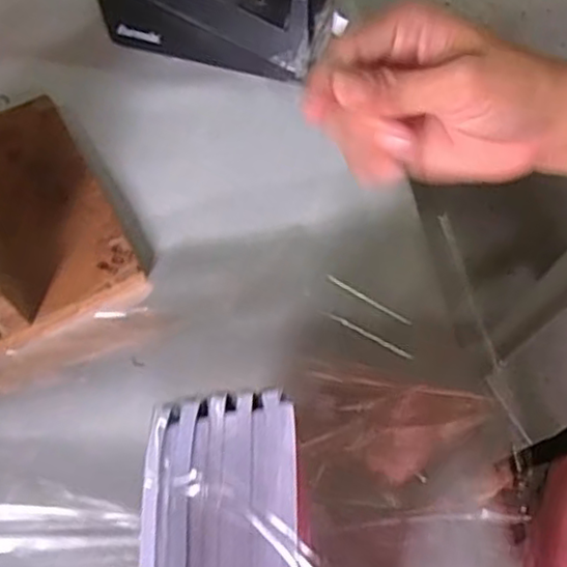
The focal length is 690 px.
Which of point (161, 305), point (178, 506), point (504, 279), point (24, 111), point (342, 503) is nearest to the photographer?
point (178, 506)

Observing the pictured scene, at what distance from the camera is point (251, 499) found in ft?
0.86

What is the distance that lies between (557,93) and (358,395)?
0.27 meters

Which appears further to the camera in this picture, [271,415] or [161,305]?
[161,305]

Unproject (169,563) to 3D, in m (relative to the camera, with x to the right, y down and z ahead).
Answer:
(-0.042, 0.102, 0.255)

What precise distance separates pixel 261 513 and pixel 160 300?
11.06 inches

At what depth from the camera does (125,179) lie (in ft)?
1.89

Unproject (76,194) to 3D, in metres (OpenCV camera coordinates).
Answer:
(-0.163, -0.070, 0.546)

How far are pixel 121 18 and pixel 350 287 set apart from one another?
12.62 inches

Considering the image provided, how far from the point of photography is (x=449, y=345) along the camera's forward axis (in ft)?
1.66

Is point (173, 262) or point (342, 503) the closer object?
point (342, 503)

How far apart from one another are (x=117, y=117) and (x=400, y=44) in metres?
0.38

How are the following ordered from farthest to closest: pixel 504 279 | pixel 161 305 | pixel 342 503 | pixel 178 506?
pixel 504 279 > pixel 161 305 > pixel 342 503 > pixel 178 506

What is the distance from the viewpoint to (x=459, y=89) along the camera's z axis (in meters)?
0.27

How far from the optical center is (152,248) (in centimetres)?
54.2

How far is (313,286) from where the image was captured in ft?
1.69

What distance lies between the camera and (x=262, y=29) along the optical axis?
57.0cm

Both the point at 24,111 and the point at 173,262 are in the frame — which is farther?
the point at 24,111

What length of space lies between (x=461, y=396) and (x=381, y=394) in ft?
0.18

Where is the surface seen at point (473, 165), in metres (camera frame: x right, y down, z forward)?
(0.089, -0.056, 0.321)

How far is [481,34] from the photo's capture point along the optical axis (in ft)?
0.92

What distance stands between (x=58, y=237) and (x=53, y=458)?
16.6cm

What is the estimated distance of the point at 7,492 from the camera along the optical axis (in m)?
0.45
